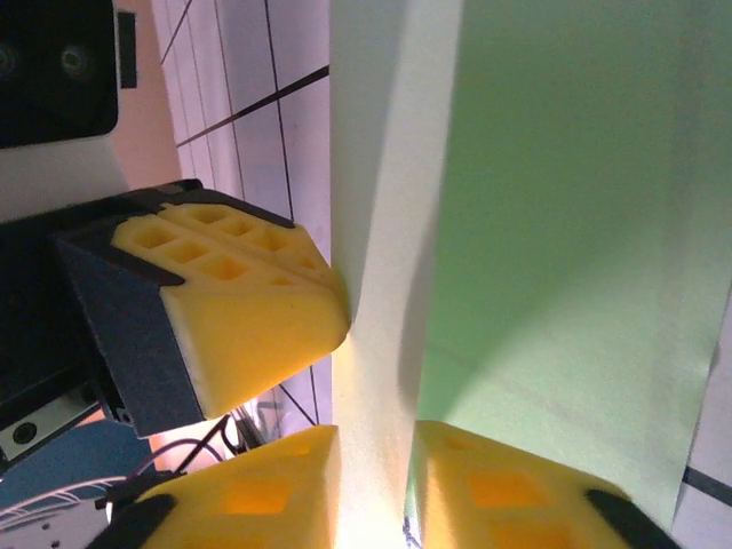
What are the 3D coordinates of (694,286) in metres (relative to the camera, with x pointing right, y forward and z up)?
(0.058, 0.079, -0.001)

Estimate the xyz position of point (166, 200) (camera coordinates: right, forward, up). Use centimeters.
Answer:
(-6.0, 13.6, 2.4)

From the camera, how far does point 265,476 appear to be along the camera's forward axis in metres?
0.07

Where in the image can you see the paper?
(549, 207)

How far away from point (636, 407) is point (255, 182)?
26.3 cm

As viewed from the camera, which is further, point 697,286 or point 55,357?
point 55,357

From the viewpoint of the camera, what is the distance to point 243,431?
520mm

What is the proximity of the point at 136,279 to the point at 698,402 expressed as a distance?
114 millimetres

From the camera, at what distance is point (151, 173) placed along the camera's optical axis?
2.063ft

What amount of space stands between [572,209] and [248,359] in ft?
0.26

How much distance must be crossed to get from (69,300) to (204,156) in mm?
344

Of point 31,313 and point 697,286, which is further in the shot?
point 31,313

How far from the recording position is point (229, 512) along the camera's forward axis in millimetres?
61

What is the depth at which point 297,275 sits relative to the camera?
113mm

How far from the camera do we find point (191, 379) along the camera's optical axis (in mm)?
102

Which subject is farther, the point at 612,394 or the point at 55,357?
the point at 55,357

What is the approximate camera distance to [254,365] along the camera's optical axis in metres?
0.10

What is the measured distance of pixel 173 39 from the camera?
1.518 ft
